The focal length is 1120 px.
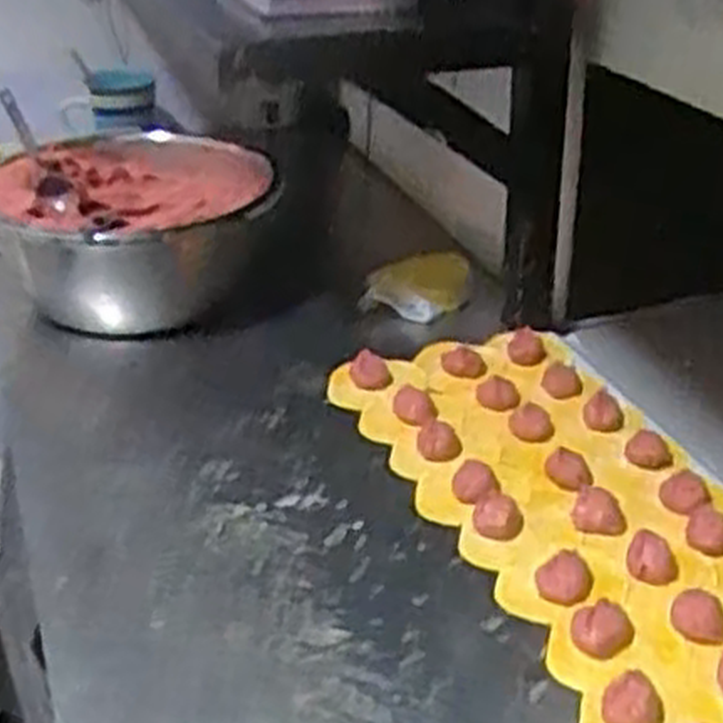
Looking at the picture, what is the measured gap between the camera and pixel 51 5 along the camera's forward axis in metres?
1.372

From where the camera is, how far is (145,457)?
1.057 metres

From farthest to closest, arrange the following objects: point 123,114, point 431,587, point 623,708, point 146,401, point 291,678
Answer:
point 123,114
point 146,401
point 431,587
point 291,678
point 623,708

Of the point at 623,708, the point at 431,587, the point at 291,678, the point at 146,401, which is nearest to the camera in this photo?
the point at 623,708

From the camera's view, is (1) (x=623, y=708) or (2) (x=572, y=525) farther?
(2) (x=572, y=525)

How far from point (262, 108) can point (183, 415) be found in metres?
0.697

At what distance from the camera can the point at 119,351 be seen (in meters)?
1.052

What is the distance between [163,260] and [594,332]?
1.396 ft

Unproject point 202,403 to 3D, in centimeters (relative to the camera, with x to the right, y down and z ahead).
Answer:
(-14.2, 3.7, 101.6)

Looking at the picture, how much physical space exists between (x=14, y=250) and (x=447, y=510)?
0.499 meters

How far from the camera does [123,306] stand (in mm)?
1048

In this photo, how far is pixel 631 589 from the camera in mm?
733

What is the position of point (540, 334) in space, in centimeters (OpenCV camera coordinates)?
(16.3, -2.4, 101.3)

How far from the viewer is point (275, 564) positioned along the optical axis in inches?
30.18

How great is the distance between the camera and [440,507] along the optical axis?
32.04 inches

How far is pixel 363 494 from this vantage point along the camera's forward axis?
0.837 m

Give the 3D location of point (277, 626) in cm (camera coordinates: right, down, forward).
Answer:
(-5.2, 16.6, 71.3)

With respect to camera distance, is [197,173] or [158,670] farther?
[197,173]

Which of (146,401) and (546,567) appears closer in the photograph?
(546,567)

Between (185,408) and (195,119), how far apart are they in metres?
0.519

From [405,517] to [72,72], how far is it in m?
0.853

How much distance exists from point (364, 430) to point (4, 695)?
893mm

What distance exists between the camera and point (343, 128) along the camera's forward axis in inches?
58.31
